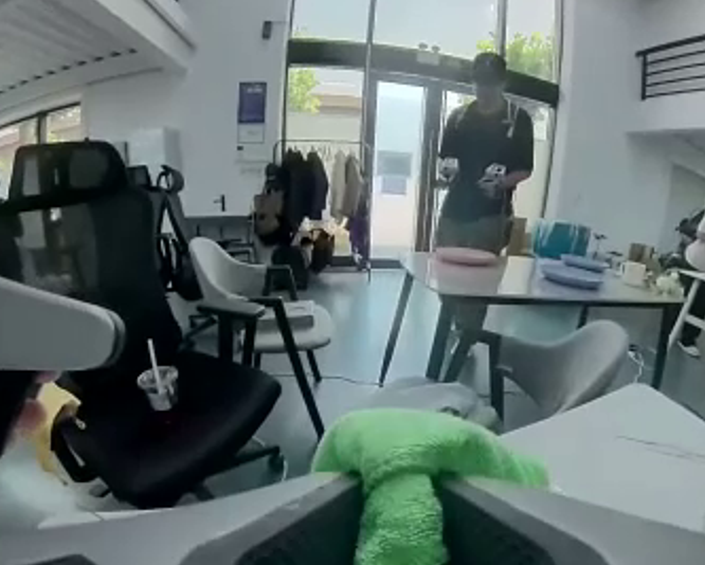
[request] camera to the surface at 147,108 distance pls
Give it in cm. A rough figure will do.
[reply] 320 cm.
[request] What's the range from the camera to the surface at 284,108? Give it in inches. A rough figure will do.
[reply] 136 in.
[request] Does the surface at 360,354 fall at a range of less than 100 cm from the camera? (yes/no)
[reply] No.
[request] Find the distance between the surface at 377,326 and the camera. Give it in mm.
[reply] 2446 mm.
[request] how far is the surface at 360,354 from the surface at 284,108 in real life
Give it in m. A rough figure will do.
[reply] 2.92 m.
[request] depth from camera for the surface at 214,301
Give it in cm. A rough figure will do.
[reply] 101 cm.
